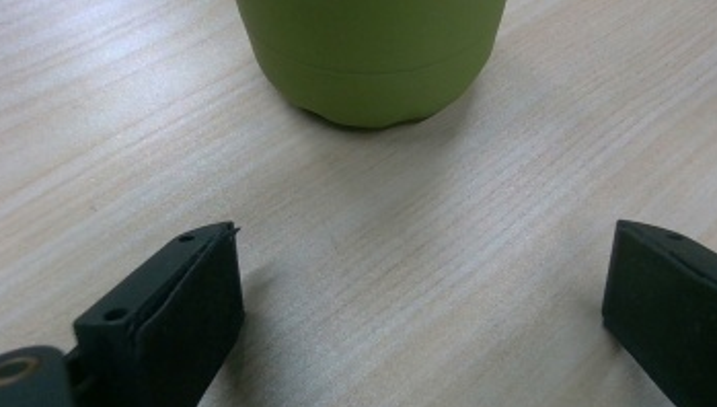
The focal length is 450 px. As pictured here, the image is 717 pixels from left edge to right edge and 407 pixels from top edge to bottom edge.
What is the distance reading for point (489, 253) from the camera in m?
0.11

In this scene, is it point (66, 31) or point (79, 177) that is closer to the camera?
point (79, 177)

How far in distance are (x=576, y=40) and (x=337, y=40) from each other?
0.296ft

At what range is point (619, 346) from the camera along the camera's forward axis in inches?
3.76

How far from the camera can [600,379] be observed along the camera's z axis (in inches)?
3.64

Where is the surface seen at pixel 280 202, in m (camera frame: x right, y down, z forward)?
(-0.020, 0.000, 0.118)

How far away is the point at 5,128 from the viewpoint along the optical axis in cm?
13.5

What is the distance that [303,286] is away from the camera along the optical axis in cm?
10.7

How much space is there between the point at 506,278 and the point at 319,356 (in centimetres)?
4.7

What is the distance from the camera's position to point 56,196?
4.81 inches

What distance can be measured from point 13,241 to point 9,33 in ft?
0.26

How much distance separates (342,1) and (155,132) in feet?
0.24

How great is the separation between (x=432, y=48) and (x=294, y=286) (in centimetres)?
6.4

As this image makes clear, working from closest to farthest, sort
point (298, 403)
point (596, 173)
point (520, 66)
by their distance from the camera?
point (298, 403)
point (596, 173)
point (520, 66)

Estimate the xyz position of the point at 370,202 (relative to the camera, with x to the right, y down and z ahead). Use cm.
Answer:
(0.3, 0.0, 11.7)

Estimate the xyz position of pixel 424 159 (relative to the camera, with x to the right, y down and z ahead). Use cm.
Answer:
(1.8, -1.2, 12.2)

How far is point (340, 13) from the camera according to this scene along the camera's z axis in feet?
0.30

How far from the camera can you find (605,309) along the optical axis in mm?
97

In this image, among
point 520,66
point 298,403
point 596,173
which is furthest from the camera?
point 520,66

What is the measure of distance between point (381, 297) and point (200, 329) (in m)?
0.04

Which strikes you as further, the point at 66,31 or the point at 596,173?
the point at 66,31

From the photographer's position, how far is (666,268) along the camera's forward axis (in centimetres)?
7.0

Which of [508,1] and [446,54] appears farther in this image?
[508,1]
